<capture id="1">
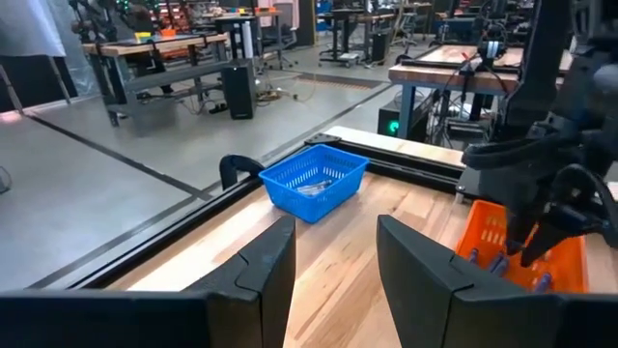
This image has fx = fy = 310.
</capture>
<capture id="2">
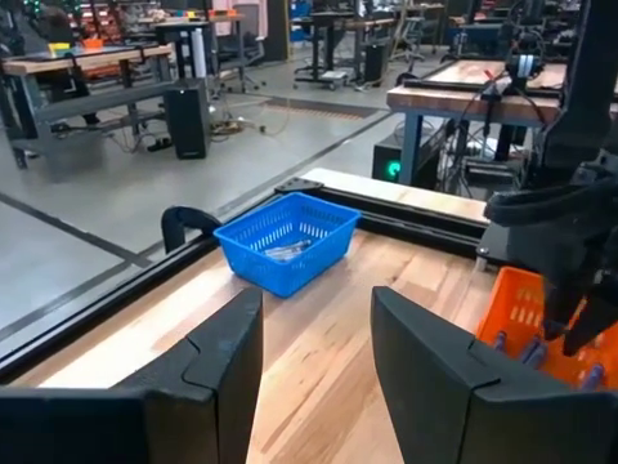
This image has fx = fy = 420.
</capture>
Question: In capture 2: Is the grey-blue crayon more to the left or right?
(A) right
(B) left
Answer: (A) right

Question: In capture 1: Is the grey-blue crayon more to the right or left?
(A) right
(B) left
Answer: (A) right

